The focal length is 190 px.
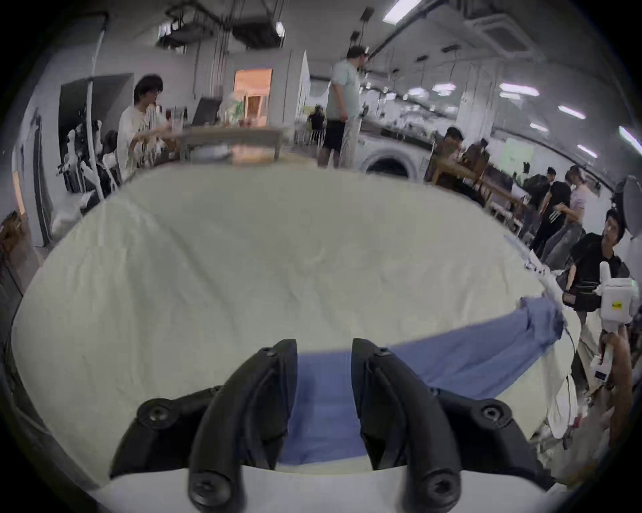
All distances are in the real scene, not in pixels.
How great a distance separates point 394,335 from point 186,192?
2.096 feet

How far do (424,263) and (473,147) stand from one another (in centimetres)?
158.3

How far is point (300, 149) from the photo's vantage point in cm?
455.8

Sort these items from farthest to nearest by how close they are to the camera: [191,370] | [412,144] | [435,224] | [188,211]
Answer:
1. [412,144]
2. [435,224]
3. [188,211]
4. [191,370]

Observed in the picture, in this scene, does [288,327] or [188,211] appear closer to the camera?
[288,327]

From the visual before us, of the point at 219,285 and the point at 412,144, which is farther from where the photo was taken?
the point at 412,144

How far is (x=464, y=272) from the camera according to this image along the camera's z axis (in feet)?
1.178

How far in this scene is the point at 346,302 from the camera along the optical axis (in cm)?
26.3

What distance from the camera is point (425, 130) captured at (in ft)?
4.097

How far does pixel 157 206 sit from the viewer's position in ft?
1.262

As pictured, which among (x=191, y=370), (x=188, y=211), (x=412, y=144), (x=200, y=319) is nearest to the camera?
(x=191, y=370)

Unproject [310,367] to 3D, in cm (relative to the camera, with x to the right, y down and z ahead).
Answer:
(-1.2, 12.2, 18.7)

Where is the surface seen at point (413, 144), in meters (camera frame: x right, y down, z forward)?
(0.645, -0.793, 1.087)

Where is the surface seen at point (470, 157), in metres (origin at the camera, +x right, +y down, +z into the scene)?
(1.246, -0.832, 1.119)

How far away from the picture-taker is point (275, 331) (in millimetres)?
213

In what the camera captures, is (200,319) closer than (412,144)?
Yes

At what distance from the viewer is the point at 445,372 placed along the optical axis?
0.615ft

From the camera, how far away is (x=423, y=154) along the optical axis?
44.48 inches

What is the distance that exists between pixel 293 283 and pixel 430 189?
1.032m

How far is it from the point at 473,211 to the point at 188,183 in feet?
4.330

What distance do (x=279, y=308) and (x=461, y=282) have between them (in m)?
0.363

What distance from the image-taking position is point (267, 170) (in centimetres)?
72.9

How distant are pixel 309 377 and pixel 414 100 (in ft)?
28.347
